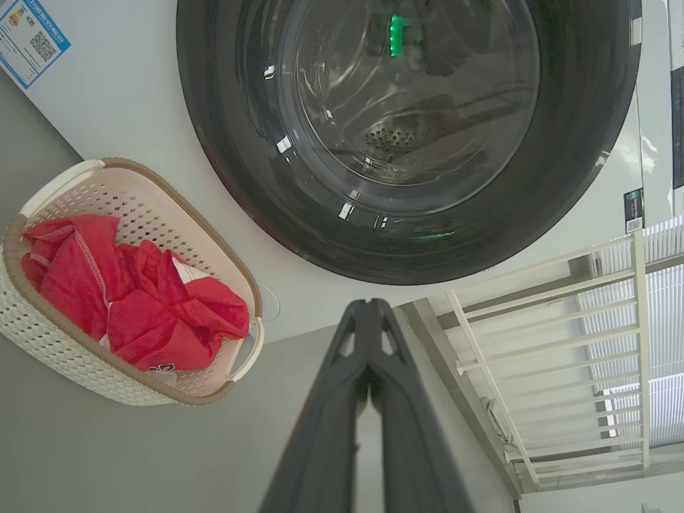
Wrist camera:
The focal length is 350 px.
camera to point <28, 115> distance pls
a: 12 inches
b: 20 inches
b
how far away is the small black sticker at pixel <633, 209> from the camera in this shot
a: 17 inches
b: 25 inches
a
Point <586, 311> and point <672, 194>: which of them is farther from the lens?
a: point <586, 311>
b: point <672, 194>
a
